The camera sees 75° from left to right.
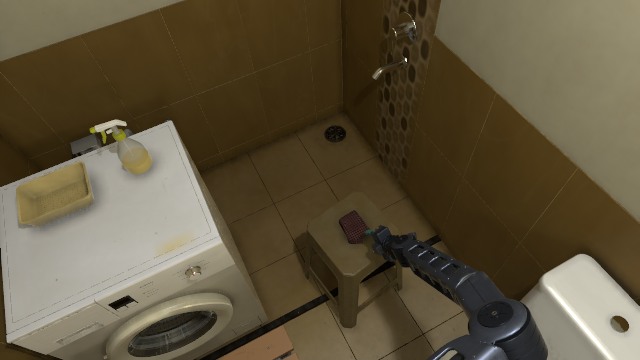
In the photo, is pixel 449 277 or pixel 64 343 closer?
pixel 449 277

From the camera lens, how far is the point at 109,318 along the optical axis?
123.2 centimetres

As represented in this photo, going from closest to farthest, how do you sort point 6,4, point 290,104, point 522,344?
1. point 522,344
2. point 6,4
3. point 290,104

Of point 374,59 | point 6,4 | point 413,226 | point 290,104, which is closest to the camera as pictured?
point 6,4

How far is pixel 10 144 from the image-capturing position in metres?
1.74

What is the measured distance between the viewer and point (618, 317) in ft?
3.50

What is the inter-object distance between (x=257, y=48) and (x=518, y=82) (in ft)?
3.98

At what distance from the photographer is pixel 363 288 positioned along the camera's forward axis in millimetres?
1973

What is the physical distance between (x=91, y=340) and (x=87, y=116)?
3.225ft

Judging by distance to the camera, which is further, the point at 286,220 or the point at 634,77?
the point at 286,220

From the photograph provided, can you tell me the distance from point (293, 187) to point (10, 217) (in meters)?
1.30

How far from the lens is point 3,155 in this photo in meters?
1.64

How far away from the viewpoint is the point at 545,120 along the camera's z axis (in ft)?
3.75

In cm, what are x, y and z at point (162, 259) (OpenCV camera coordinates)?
(-44.6, 22.5, 118.7)

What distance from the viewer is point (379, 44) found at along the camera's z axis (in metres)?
1.82

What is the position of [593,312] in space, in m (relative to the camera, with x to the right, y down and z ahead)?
(0.708, 0.343, 1.086)

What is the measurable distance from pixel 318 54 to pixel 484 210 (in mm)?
1148

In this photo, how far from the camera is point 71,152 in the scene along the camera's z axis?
191.7 centimetres

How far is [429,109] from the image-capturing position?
1664 millimetres

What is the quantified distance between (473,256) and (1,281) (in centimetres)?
174.1

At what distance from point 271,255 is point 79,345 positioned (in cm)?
96.1

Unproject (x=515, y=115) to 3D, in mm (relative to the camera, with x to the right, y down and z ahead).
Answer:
(576, -190, 1235)

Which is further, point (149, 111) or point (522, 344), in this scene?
point (149, 111)
